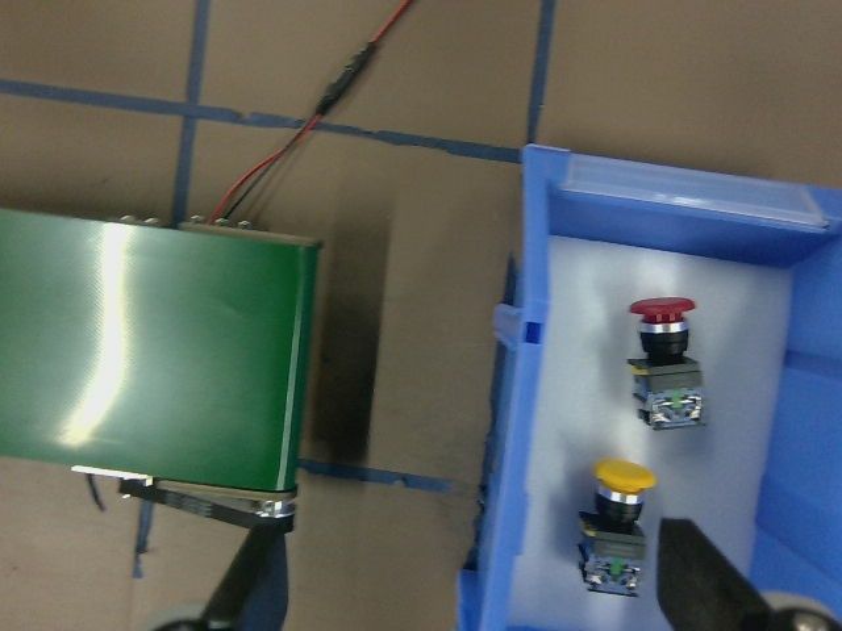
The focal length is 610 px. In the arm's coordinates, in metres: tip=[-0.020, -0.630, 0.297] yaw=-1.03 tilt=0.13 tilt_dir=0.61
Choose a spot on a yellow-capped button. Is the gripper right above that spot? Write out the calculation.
Yellow-capped button: at (626, 479)
Where the gripper would land: (445, 399)
Gap right in the image ≈ 0.122 m
Gap up in the image ≈ -0.051 m
Image right, in the arm's axes = (cos(yaw), sin(yaw)) = (cos(-1.03), sin(-1.03)) = (0.515, -0.857)
Image up, in the arm's axes = (-sin(yaw), cos(yaw)) = (0.857, 0.515)
Move = gap right × image right + gap up × image up = 0.122 × (0.515, -0.857) + (-0.051) × (0.857, 0.515) = (0.019, -0.131) m
New position = tip + move = (-0.020, -0.630) + (0.019, -0.131) = (-0.001, -0.761) m
Distance to move = √(0.019² + (-0.131)²) = 0.132 m
Lined up (within 0.02 m)? 0.132 ≥ 0.02, so no
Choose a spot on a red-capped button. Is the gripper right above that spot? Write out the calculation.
Red-capped button: at (655, 309)
Where the gripper would land: (445, 399)
Gap right in the image ≈ 0.142 m
Gap up in the image ≈ 0.064 m
Image right, in the arm's axes = (cos(yaw), sin(yaw)) = (cos(-1.03), sin(-1.03)) = (0.515, -0.857)
Image up, in the arm's axes = (-sin(yaw), cos(yaw)) = (0.857, 0.515)
Move = gap right × image right + gap up × image up = 0.142 × (0.515, -0.857) + 0.064 × (0.857, 0.515) = (0.128, -0.089) m
New position = tip + move = (-0.020, -0.630) + (0.128, -0.089) = (0.108, -0.719) m
Distance to move = √(0.128² + (-0.089)²) = 0.156 m
Lined up (within 0.02 m)? 0.156 ≥ 0.02, so no
